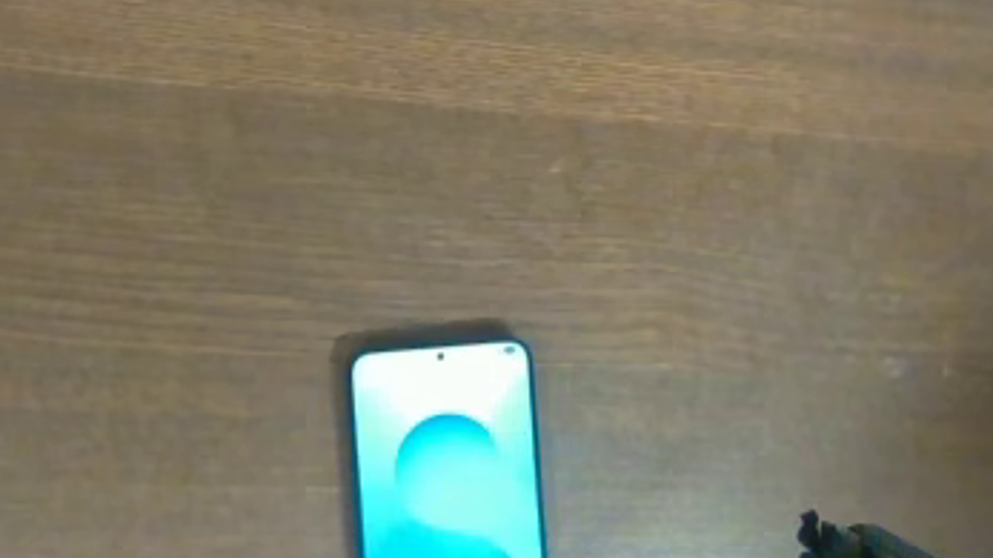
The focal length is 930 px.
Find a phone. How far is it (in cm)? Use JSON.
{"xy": [444, 404], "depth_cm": 37.0}
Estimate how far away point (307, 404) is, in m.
0.371
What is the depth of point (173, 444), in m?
0.360
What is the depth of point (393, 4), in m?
0.390
